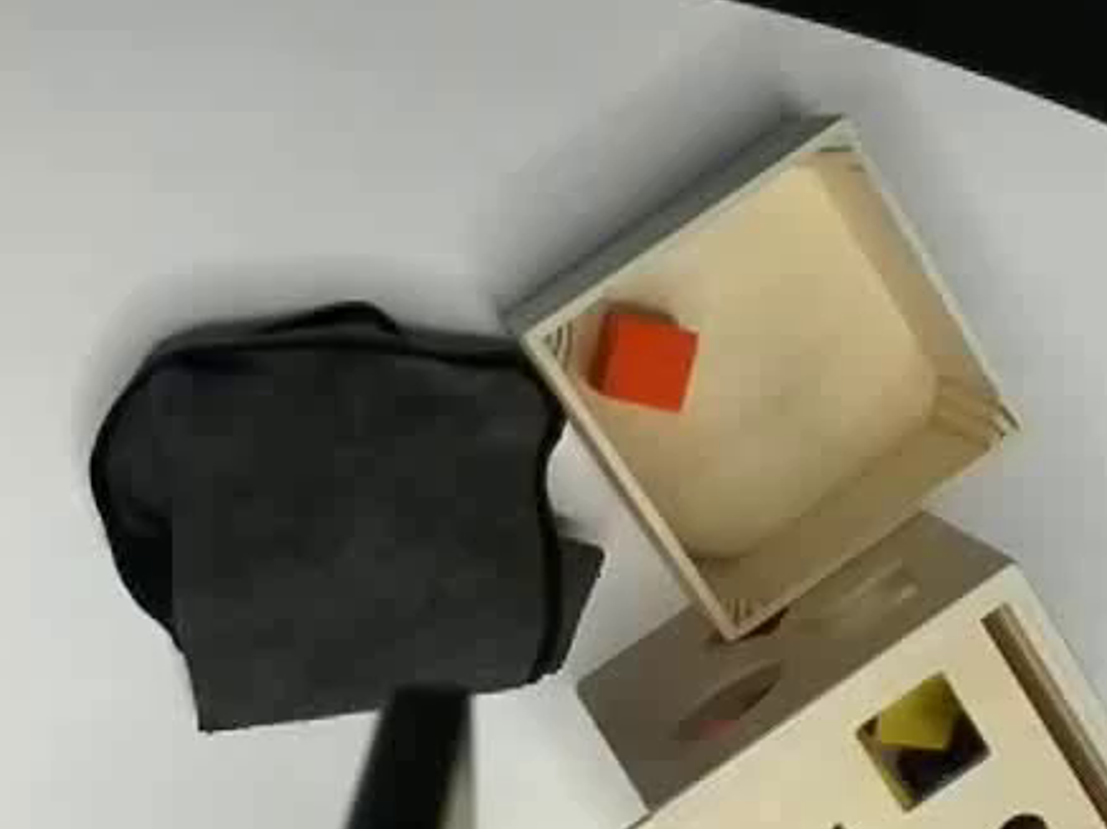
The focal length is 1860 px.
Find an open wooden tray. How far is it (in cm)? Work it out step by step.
Location: (811, 363)
Edges: (664, 211), (884, 539)
Size in pixels = sqrt((884 - 664)^2 + (539 - 211)^2) = 395 px
True size ≈ 13.9 cm
Depth = focal length * true size / size in pixels = 1860 * 13.9 / 395 = 65.5 cm
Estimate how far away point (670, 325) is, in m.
0.655
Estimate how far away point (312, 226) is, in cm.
64.9
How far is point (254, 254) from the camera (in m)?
0.648
